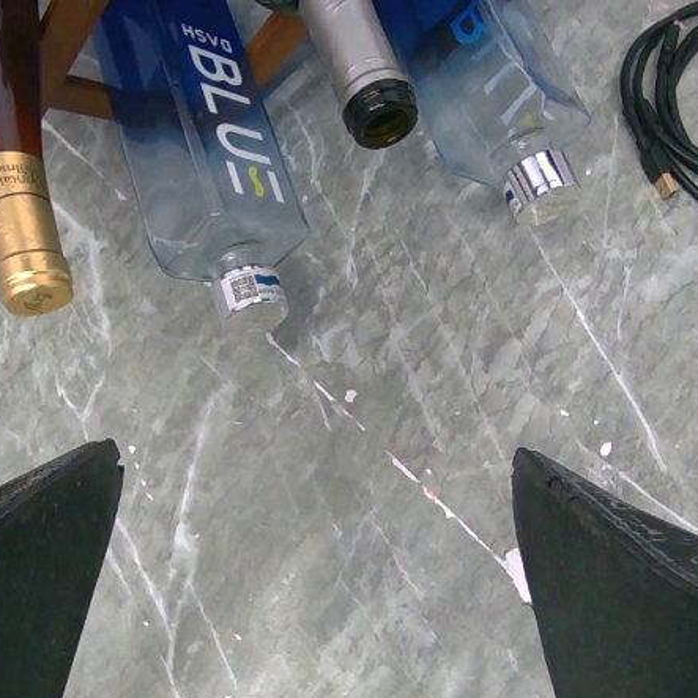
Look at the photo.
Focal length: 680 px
Looking at this photo, which side of the gold cap at (7, 174) holds the blue bottle at (224, 224), right or left?
=> right
If the gripper moved left, as seen from its wrist camera, would that carry it toward the gold cap at (7, 174)?
=> yes
